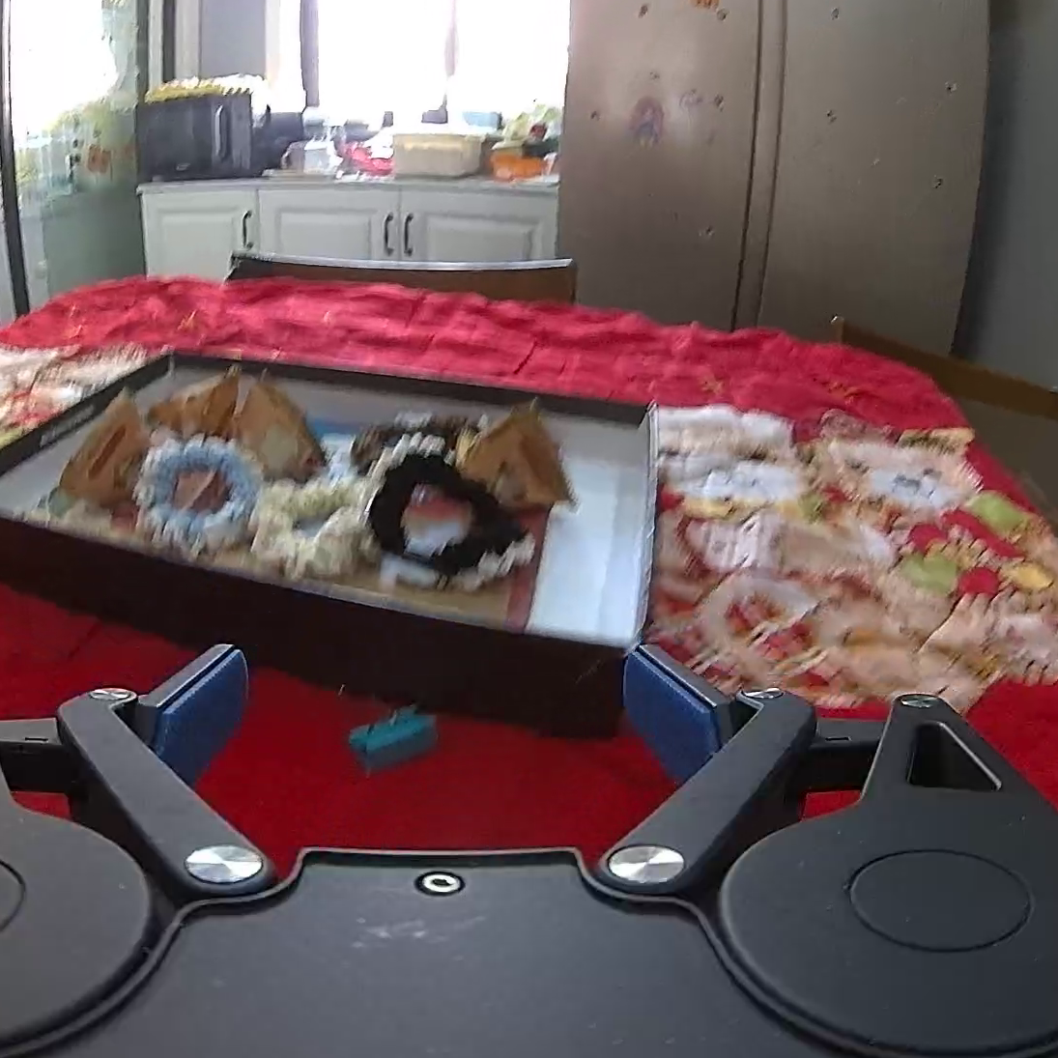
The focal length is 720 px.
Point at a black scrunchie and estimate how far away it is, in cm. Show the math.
Position in the image: (493, 528)
Opposite edges: (382, 482), (485, 555)
Size in the image = √((485 − 382)² + (555 − 482)²) = 126 px
Actual size ≈ 5.1 cm
Depth = focal length × actual size ÷ size in the image = 720 × 5.1 ÷ 126 = 29.1 cm
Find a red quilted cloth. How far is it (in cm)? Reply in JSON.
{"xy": [520, 789], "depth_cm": 20.9}
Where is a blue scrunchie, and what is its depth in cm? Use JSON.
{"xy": [198, 531], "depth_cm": 30.6}
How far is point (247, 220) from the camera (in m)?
1.995
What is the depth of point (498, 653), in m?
0.220
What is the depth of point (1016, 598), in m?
0.279
